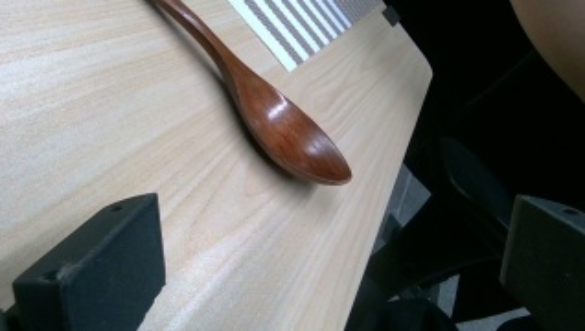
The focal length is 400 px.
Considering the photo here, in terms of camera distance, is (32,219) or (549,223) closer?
(549,223)

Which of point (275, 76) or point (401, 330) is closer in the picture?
point (275, 76)

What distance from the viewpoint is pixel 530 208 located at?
0.087 meters

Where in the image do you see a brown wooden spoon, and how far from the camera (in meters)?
[276,122], 0.184 meters

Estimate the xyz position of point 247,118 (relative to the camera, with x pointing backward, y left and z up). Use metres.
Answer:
(-0.174, 0.019, 0.020)

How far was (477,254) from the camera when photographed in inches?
17.52

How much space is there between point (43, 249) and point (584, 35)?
1.312ft

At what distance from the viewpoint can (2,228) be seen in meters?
0.099

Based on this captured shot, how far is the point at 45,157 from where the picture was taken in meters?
0.115

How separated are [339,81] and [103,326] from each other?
0.777ft

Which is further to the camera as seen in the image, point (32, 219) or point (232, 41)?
point (232, 41)

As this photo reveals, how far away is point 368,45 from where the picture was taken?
36.3cm

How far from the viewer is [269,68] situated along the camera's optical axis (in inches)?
8.80

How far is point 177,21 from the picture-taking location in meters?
0.180

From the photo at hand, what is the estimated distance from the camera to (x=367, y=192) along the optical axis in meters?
0.229

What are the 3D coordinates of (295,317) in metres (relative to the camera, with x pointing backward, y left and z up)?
(-0.147, -0.001, -0.057)

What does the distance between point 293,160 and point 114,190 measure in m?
0.077

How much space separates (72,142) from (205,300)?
0.064 meters
